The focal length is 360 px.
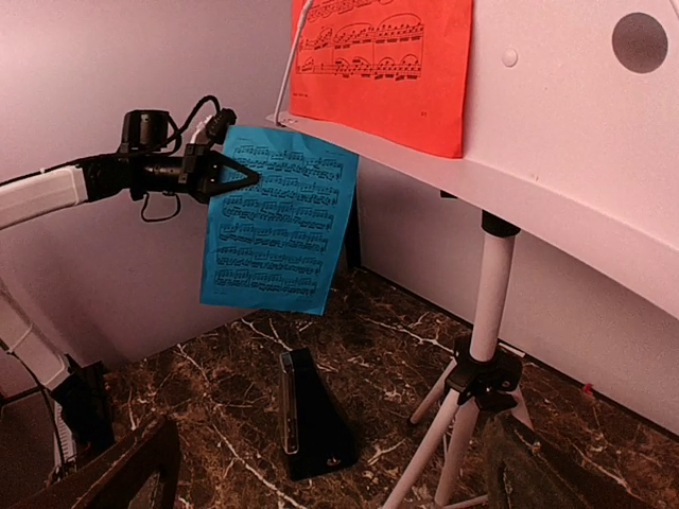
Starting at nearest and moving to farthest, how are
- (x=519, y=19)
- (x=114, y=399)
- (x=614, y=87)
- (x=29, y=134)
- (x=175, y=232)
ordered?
(x=614, y=87), (x=519, y=19), (x=29, y=134), (x=114, y=399), (x=175, y=232)

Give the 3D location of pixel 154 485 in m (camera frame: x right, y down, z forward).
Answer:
(-0.049, 0.064, 0.079)

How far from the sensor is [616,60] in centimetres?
7.7

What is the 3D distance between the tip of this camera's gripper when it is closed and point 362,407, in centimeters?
51.6

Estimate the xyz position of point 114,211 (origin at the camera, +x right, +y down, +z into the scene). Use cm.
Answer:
(-43.5, -8.9, 64.2)

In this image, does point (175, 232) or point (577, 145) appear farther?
point (175, 232)

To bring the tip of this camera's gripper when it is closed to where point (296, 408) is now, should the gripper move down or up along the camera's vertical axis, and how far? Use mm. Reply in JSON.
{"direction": "down", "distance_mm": 130}

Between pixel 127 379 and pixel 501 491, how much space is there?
765 millimetres

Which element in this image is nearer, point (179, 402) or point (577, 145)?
point (577, 145)

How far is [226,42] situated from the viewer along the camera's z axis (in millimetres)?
656

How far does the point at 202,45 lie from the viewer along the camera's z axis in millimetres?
628

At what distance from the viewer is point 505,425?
8.2 cm

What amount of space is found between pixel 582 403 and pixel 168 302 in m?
0.86

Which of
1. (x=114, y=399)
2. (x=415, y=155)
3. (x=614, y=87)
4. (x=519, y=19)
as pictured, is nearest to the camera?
(x=614, y=87)

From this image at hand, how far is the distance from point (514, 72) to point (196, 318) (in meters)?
0.83

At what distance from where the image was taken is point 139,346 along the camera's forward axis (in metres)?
0.75

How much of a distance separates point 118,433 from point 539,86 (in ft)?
2.38

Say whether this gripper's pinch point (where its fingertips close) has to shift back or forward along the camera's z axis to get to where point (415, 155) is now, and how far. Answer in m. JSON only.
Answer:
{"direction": "forward", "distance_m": 0.072}

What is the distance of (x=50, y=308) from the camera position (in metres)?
0.61

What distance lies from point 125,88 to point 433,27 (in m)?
0.66

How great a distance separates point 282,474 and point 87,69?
0.77 metres

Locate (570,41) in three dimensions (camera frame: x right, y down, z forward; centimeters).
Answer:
(8.2, -7.2, 9.0)

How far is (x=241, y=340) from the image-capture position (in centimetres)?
75.2

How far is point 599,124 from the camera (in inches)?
3.54

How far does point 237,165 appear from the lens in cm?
50.0

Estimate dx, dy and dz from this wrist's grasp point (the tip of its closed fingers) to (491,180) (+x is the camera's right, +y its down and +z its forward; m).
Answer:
(0.062, -0.081, 0.036)

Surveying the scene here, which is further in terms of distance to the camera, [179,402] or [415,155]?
[179,402]
